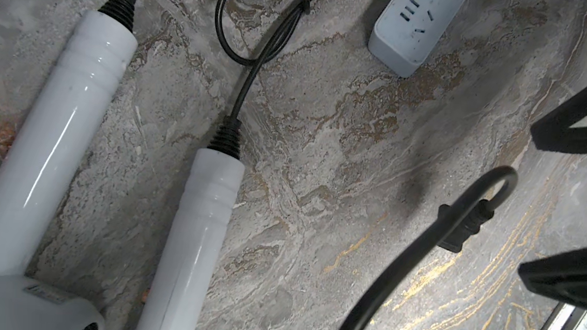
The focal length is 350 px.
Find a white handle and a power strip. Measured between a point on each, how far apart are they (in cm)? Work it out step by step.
White handle: pixel (169, 316), depth ~ 21.0 cm
Power strip: pixel (428, 0), depth ~ 25.3 cm
Gap in the image plane ~ 26.4 cm
Depth gap = 25.3 - 21.0 = 4.3 cm
Total distance = sqrt(gap in the image plane**2 + depth gap**2) = sqrt(26.4**2 + 4.3**2) = 26.7 cm
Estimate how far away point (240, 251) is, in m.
0.25
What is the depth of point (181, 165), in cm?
25.2
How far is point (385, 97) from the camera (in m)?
0.27
